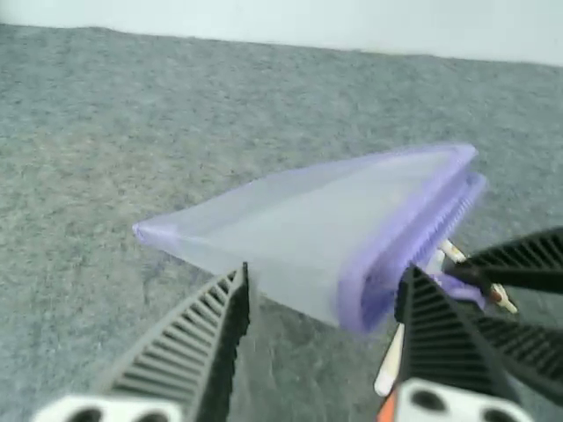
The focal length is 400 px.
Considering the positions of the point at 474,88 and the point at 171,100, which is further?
the point at 474,88

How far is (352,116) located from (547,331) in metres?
0.356

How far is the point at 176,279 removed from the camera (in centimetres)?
30.7

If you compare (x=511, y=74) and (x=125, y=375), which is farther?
(x=511, y=74)

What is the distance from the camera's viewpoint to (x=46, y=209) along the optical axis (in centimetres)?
32.2

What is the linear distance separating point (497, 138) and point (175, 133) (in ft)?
1.223

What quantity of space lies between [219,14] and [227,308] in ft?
1.487

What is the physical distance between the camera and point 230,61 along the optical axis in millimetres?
474

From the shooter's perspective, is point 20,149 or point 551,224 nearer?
point 20,149

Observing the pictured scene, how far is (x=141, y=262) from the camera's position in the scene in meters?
0.310

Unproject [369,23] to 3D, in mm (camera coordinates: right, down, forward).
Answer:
(114, -240, 511)

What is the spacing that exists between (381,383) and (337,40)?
0.422 metres

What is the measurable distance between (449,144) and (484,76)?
170mm

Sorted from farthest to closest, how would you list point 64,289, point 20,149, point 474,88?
1. point 474,88
2. point 20,149
3. point 64,289

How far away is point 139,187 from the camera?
1.148 feet

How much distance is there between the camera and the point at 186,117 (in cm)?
40.9

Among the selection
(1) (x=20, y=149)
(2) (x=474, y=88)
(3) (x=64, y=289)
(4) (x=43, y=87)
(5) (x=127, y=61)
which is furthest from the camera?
(2) (x=474, y=88)

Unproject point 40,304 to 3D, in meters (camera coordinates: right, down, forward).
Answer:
(-0.168, 0.066, 0.280)

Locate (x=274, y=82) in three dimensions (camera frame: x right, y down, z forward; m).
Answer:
(-0.006, -0.151, 0.466)

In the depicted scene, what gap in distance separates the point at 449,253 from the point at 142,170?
288 millimetres

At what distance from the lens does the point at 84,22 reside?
45.5cm

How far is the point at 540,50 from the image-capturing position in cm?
58.8

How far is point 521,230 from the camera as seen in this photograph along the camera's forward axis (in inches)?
15.68
